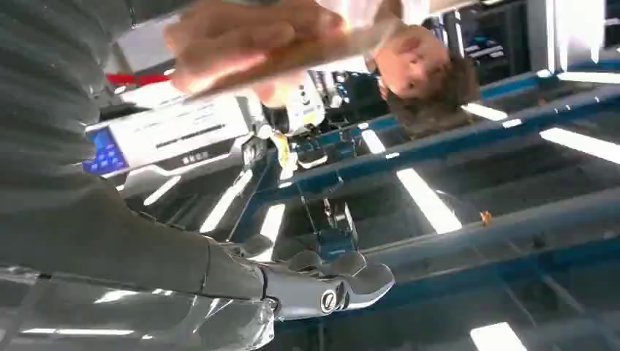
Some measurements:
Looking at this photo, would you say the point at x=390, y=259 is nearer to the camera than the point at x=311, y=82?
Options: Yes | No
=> No
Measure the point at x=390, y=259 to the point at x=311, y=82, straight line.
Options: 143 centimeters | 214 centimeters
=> 143 centimeters
